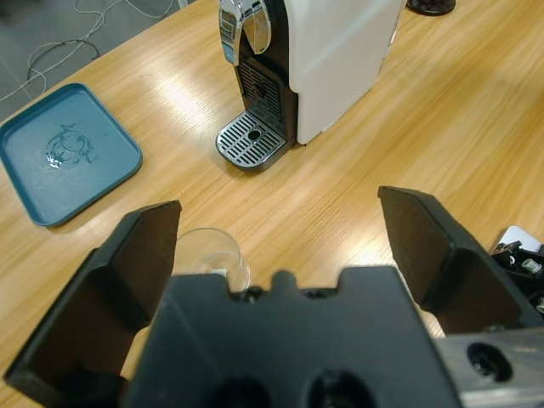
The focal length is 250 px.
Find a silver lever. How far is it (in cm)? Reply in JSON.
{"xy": [239, 14], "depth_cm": 21.0}
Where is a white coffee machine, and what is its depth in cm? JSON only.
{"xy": [307, 57], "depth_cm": 24.3}
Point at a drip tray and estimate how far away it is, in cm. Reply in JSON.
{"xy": [246, 142], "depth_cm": 35.2}
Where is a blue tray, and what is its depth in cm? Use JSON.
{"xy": [66, 152], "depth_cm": 38.3}
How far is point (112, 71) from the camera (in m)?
0.449
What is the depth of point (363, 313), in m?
0.049
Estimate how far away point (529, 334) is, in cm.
4.8
